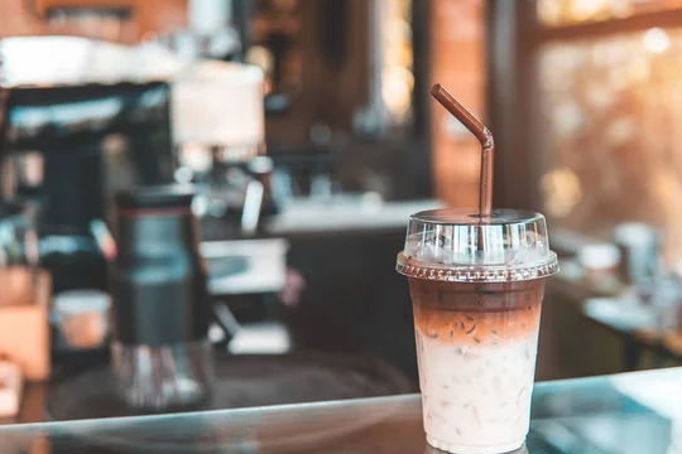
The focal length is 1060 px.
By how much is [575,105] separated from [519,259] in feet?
13.0

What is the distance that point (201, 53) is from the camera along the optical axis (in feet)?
7.89

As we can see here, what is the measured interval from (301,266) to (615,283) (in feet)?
3.94

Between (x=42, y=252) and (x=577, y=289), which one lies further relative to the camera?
(x=577, y=289)

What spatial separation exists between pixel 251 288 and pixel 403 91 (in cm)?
577

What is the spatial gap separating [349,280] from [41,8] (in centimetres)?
517

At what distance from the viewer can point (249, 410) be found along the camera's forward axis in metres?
1.02

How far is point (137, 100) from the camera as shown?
190cm

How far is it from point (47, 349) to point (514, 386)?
2.52 ft

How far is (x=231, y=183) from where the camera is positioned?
3939 mm

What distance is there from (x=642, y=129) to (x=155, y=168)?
2497 mm

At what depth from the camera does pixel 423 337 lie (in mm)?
870

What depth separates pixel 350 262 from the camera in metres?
4.08

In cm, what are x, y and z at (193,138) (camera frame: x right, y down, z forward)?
(-29, -18, 209)

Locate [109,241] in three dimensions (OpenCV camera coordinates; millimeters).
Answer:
(-438, 27, 2012)

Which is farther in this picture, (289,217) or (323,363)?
(289,217)

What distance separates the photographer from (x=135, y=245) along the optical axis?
1.30m

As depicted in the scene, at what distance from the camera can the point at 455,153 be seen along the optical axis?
691cm

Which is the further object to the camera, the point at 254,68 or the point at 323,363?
the point at 254,68

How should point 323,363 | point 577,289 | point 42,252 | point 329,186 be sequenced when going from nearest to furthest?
point 323,363, point 42,252, point 577,289, point 329,186

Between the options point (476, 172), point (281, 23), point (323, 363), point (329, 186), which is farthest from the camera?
point (281, 23)

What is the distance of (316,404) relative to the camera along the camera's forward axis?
105 centimetres

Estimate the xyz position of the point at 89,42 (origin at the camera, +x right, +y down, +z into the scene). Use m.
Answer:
(-0.48, -0.35, 2.04)
